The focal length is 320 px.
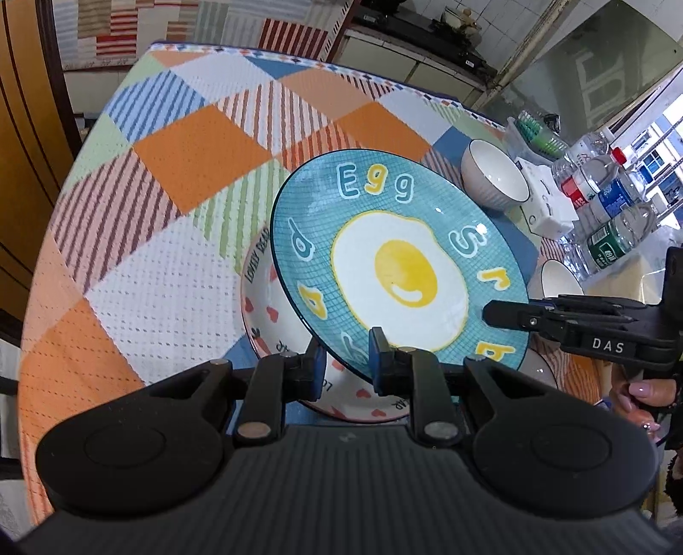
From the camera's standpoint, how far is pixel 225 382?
0.083 metres

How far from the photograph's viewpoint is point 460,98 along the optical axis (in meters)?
1.320

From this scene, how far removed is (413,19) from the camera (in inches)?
43.55

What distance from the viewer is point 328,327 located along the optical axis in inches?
6.36

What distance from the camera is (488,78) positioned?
1.177 meters

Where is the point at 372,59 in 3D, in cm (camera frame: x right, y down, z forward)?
(11.2, -84.9, 112.9)

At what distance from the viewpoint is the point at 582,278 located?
0.446 metres

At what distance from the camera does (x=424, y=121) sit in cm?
50.8

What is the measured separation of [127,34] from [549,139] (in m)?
1.423

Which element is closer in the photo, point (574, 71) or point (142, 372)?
point (142, 372)

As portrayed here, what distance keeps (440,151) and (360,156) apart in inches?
12.00

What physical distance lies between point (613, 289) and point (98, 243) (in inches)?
26.09

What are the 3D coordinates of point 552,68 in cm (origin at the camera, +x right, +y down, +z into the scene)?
(137.0, -129.3, 147.5)

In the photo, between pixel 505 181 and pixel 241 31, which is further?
pixel 241 31

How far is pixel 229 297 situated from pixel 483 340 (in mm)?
199

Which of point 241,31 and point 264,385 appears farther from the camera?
point 241,31

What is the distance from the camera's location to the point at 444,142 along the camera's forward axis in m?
0.496

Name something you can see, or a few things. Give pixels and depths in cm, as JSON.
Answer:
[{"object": "white box", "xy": [546, 200], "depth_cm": 44.6}, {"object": "patchwork cloth", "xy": [170, 238], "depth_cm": 25.3}, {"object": "teal egg plate", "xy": [396, 260], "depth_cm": 21.7}]
